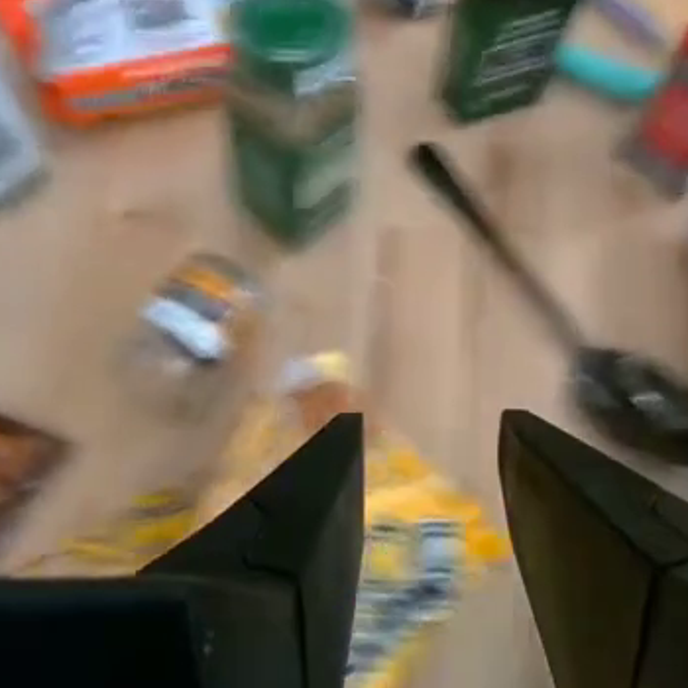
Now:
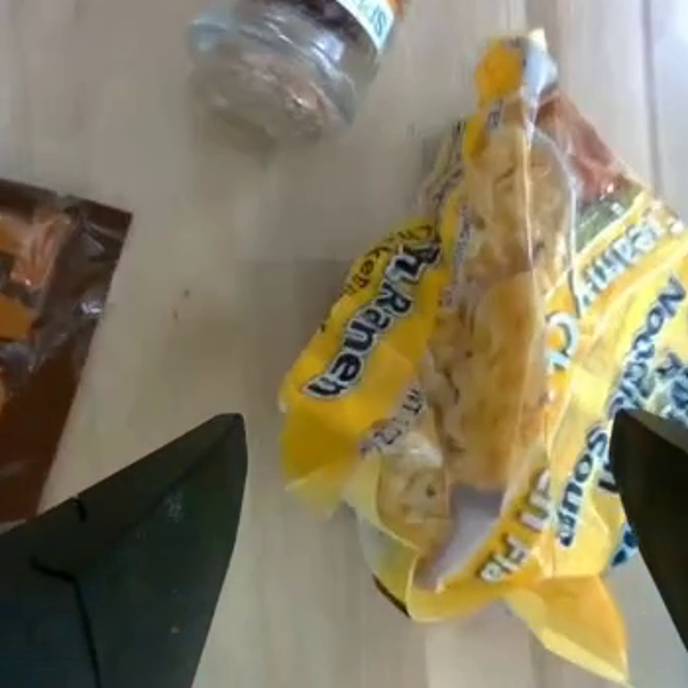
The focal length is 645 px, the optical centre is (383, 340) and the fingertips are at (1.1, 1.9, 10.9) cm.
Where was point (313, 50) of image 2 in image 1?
[171, 362]
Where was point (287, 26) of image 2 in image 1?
[158, 349]
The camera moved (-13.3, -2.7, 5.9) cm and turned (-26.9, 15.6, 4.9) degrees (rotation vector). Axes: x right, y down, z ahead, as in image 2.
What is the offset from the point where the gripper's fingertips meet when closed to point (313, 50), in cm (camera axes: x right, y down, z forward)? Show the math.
In image 1: (171, 362)
Lens distortion: small
With the camera's turn undone = (171, 362) rotated by (26.9, -15.6, -4.9) degrees = (-99, 49)
Shift in x = -99 - 313 = -412 px
Pixels from centre = -99 - 383 = -482 px
Depth = (focal length · move right - pixels from centre · move ahead) / shift = (645 · (-13.3) - (-482) · 5.9) / (-412) = (-8578.5 - (-2843.8)) / (-412) = -5734.7 / (-412) = 13.9 cm
Right of the camera = (x - centre x) · depth / focal length = (313 - 383) · 13.9 / 645 = -1.5 cm
Down from the camera = (y - centre y) · depth / focal length = (50 - 340) · 13.9 / 645 = -6.2 cm
From the fingertips = (right, down, depth) - fingertips = (-1.5, -6.2, 13.9) - (1.1, 1.9, 10.9) = (-2.6, -8.1, 3.0) cm
If I closed now, would that point be between the fingertips? no
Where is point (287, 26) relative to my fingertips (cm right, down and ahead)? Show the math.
In image 1: (158, 349)
Lens distortion: small
With the camera's turn undone = (158, 349) rotated by (26.9, -15.6, -4.9) degrees = (-124, 32)
Shift in x = -124 - 287 = -411 px
Pixels from centre = -124 - 383 = -507 px
Depth = (focal length · move right - pixels from centre · move ahead) / shift = (645 · (-13.3) - (-507) · 5.9) / (-411) = (-8578.5 - (-2991.3)) / (-411) = -5587.2 / (-411) = 13.6 cm
Right of the camera = (x - centre x) · depth / focal length = (287 - 383) · 13.6 / 645 = -2.0 cm
Down from the camera = (y - centre y) · depth / focal length = (26 - 340) · 13.6 / 645 = -6.6 cm
From the fingertips = (right, down, depth) - fingertips = (-2.0, -6.6, 13.6) - (1.1, 1.9, 10.9) = (-3.1, -8.5, 2.7) cm
If I closed now, would that point be between the fingertips? no
